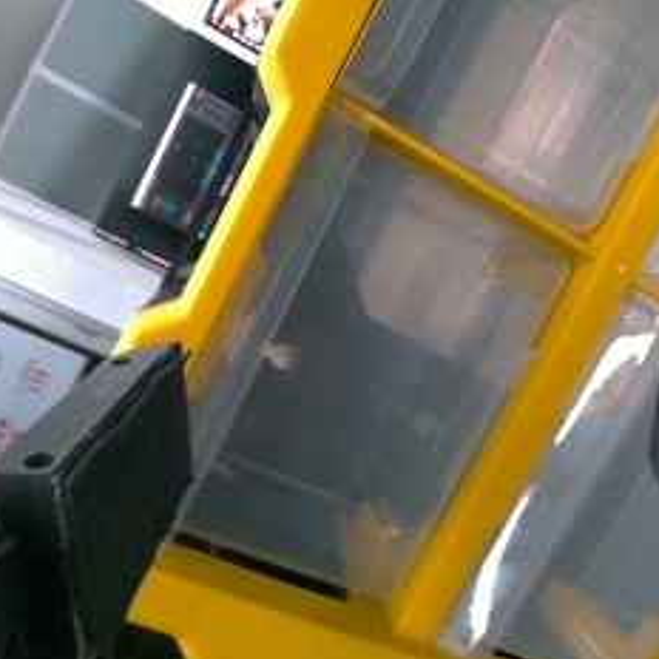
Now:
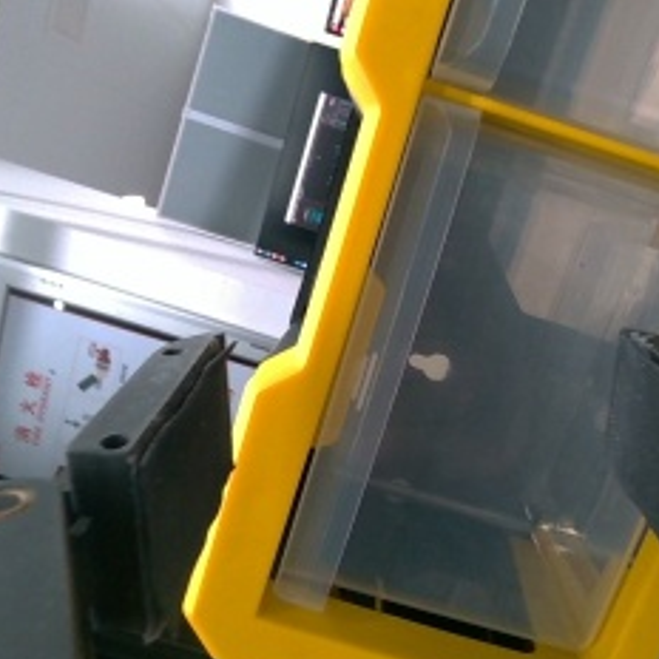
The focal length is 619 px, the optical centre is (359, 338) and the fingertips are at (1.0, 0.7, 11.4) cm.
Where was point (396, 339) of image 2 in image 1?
[268, 310]
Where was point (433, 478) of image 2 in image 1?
[272, 456]
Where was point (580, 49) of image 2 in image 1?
[453, 95]
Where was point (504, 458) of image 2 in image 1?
[335, 446]
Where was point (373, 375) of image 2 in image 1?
[245, 336]
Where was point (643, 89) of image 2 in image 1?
[496, 138]
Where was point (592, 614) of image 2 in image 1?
[397, 575]
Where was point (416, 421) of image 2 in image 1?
[262, 403]
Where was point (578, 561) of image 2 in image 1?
[390, 531]
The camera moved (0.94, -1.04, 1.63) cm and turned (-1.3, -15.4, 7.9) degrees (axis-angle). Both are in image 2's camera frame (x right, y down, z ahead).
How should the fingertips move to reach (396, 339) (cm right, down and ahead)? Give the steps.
Match in image 1: (268, 310)
Lens distortion: small
Corrected for the turn = (268, 310) rotated by (1.3, 15.4, -7.9) degrees = (431, 297)
Shift in y = 297 - 339 = -42 px
Pixels from centre = 297 - 338 = -41 px
Depth = (focal length * move down - pixels from centre * move ahead) / shift = (619 * (-1.04) - (-41) * 1.63) / (-42) = (-643.76 - (-66.83)) / (-42) = -576.93 / (-42) = 13.7 cm
Right of the camera = (x - centre x) * depth / focal length = (396 - 359) * 13.7 / 619 = 0.8 cm
Down from the camera = (y - centre y) * depth / focal length = (339 - 338) * 13.7 / 619 = 0.0 cm
Offset = (right, down, depth) - fingertips = (0.8, 0.0, 13.7) - (1.0, 0.7, 11.4) = (-0.2, -0.7, 2.3) cm
Between the fingers? no
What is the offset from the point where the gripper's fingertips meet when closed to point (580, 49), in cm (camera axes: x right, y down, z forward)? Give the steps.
Match in image 1: (453, 95)
Lens distortion: small, but the parallax is too slight for a reliable depth
Depth: about 12.3 cm
Right of the camera = (x - centre x) * depth / focal length = (580 - 359) * 12.3 / 619 = 4.4 cm
Down from the camera = (y - centre y) * depth / focal length = (49 - 338) * 12.3 / 619 = -5.7 cm
Offset = (right, down, depth) - fingertips = (4.4, -5.7, 12.3) - (1.0, 0.7, 11.4) = (3.4, -6.4, 0.9) cm
Between the fingers? no
